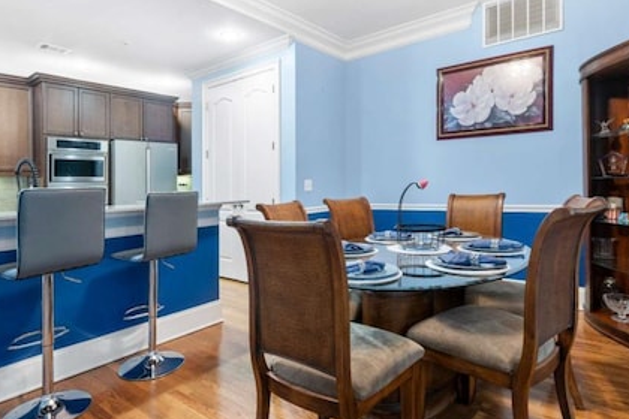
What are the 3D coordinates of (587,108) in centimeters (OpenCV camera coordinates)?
(197, -74, 279)

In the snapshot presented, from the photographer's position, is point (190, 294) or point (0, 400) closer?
point (0, 400)

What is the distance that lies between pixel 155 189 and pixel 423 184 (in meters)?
4.05

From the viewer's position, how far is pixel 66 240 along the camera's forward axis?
179cm

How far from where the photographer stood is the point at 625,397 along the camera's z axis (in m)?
2.04

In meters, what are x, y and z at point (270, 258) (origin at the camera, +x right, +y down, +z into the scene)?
(-0.15, 0.15, 1.29)

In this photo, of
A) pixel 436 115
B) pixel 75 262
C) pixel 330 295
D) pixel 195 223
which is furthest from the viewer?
pixel 436 115

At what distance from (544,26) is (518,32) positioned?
190mm

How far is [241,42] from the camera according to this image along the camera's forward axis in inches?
151

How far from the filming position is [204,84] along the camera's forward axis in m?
4.67

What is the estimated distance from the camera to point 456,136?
3708 millimetres

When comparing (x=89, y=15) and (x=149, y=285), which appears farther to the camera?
(x=89, y=15)

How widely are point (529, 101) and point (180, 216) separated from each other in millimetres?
2984

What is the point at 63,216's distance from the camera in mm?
1766

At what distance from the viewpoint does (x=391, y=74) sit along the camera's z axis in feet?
13.4

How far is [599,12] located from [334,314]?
3324 mm

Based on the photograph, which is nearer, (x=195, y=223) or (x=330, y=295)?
(x=330, y=295)

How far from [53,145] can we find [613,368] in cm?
528

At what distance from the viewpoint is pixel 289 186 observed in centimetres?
387

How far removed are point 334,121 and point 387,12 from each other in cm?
125

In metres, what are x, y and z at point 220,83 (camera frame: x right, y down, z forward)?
(-1.12, -1.52, 4.45)

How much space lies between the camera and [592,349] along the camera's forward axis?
2.61 metres

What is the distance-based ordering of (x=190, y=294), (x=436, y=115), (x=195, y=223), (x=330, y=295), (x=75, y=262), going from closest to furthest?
(x=330, y=295), (x=75, y=262), (x=195, y=223), (x=190, y=294), (x=436, y=115)
